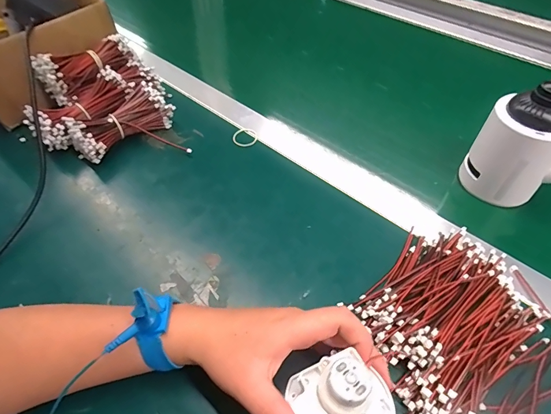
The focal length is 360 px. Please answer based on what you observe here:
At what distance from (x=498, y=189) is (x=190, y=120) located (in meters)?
0.39

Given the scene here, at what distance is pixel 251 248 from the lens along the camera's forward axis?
1.206ft

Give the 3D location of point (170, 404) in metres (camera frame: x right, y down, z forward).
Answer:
(-0.080, 0.151, 0.273)

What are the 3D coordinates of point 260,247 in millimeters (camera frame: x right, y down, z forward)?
(-15, 41, 369)

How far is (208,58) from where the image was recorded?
4.244 ft

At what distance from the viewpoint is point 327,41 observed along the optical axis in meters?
1.45

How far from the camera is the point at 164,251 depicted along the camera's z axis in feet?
1.19

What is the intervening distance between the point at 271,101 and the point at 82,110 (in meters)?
1.12

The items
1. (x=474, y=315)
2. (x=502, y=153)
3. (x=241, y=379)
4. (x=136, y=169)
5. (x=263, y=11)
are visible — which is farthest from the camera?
(x=263, y=11)

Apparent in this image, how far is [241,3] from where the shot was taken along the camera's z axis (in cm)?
122.9

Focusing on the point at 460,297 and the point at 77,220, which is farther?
the point at 77,220

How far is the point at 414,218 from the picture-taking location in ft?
1.25

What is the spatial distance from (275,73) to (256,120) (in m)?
1.02

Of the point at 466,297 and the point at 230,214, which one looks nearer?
the point at 466,297

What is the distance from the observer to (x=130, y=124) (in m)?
0.45

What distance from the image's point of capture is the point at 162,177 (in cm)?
42.6

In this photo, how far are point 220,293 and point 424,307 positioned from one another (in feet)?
0.58

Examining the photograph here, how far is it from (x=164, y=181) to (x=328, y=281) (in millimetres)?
223

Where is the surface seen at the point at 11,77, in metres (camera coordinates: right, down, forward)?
(-0.362, -0.178, 0.490)

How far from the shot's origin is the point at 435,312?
0.29 m

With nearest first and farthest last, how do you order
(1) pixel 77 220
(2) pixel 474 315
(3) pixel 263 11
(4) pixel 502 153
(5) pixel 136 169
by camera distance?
(2) pixel 474 315 < (4) pixel 502 153 < (1) pixel 77 220 < (5) pixel 136 169 < (3) pixel 263 11

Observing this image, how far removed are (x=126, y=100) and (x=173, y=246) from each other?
0.22 m

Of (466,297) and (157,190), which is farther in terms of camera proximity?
(157,190)
